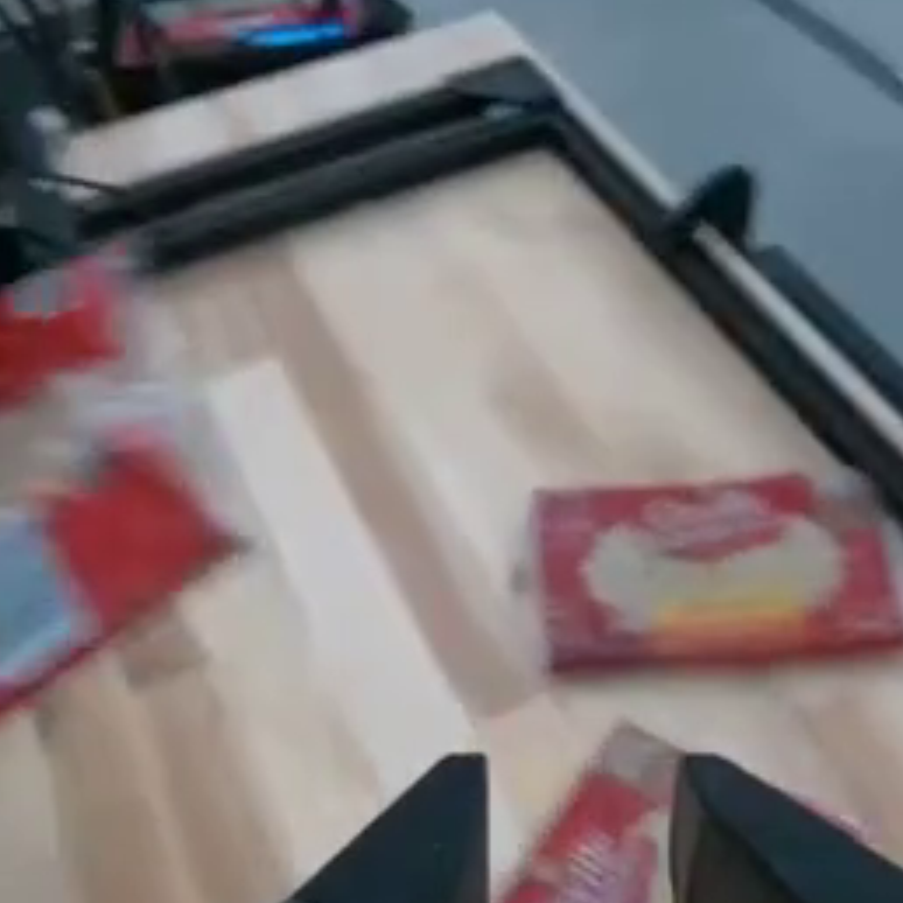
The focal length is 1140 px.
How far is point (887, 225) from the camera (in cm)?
238.1
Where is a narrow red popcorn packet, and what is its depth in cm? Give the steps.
Position in the image: (698, 572)
Opposite edges: (541, 583), (887, 559)
Apparent size = √((887 − 541)² + (583 − 559)²) = 347 px
True size ≈ 15.9 cm
Depth = focal length × true size / apparent size = 1140 × 15.9 / 347 = 52.2 cm
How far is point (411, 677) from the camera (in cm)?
52.0
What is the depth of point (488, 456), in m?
0.60
